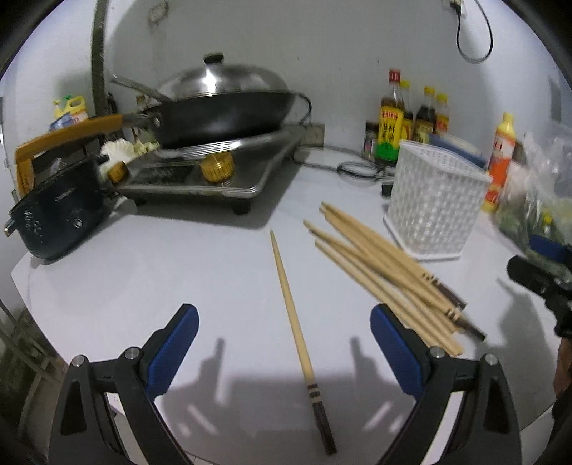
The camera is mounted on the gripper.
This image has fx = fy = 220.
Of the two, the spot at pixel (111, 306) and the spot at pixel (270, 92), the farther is the spot at pixel (270, 92).
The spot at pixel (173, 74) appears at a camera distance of 21 inches.
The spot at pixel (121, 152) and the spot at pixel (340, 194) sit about 21 inches from each other.
